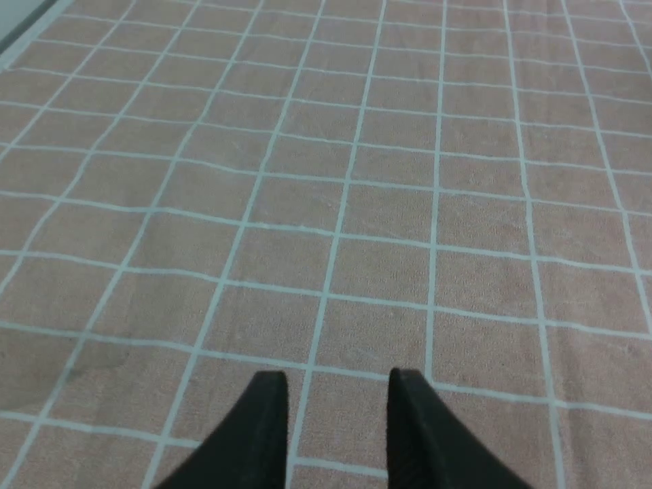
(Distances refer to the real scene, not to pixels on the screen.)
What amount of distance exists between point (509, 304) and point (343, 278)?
0.252 feet

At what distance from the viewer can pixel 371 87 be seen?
415mm

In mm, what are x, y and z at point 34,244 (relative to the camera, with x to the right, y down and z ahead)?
(-142, 0, 298)

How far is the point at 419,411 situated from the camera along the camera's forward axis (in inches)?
3.79

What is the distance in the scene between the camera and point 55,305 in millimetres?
271

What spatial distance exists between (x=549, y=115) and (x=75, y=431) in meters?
0.329

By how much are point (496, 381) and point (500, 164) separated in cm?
15.2

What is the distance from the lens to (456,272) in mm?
296

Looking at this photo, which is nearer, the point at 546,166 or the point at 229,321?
the point at 229,321

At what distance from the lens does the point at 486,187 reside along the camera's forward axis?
34.4 cm

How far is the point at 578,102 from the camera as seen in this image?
40.9 cm

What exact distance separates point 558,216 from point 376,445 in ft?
0.556

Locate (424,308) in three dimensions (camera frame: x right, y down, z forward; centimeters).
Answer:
(4.5, 2.9, 28.0)

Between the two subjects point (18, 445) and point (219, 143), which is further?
point (219, 143)

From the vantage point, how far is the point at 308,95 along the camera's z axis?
40.5cm

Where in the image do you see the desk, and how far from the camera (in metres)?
(353,204), 0.329 metres

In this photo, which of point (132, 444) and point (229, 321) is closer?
point (132, 444)

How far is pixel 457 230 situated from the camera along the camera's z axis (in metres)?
0.317
